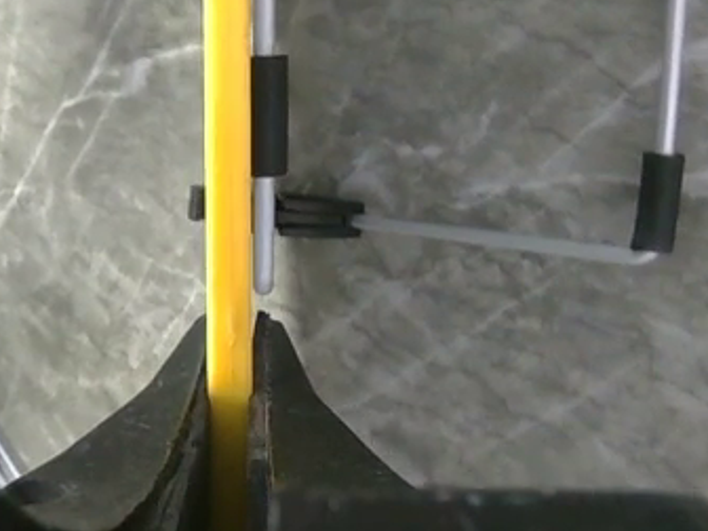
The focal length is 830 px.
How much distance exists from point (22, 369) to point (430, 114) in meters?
0.319

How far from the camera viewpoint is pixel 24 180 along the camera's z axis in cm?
44.6

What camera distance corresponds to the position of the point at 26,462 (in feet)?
1.597

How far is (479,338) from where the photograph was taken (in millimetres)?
276

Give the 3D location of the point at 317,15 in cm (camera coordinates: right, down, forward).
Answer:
(-1.4, -9.1, 29.9)

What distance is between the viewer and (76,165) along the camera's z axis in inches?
16.17

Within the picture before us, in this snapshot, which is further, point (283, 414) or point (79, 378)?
point (79, 378)

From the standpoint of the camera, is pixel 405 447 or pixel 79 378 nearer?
pixel 405 447

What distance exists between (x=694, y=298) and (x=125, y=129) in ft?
0.847

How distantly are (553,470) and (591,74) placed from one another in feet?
0.397

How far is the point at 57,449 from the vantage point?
1.508 ft

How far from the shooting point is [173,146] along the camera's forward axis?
36.0 centimetres

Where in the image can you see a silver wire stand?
(671,47)

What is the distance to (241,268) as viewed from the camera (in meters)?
0.108

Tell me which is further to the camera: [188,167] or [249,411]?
[188,167]

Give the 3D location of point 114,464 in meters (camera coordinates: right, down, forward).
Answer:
(-0.024, 0.020, 0.080)

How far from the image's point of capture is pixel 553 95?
0.814 ft

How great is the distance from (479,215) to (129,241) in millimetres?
190
